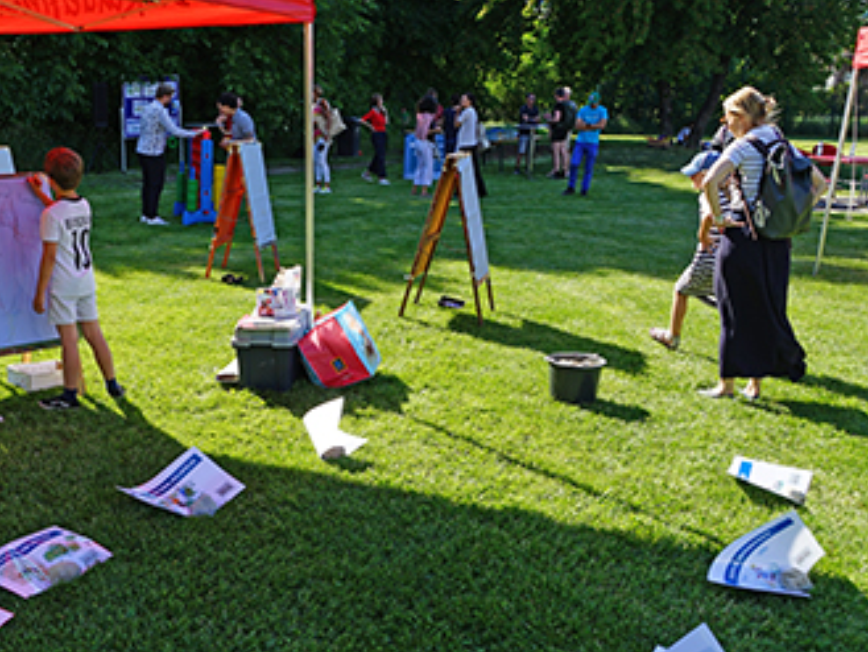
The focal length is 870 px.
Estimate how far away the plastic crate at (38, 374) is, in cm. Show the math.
Opposite edges: (7, 379), (62, 372)
Physical size ≈ 36.5 cm
Size in pixels = √((62 − 7)² + (379 − 372)²) = 55 px
Depth = focal length × physical size ÷ size in pixels = 870 × 36.5 ÷ 55 = 577.4 cm
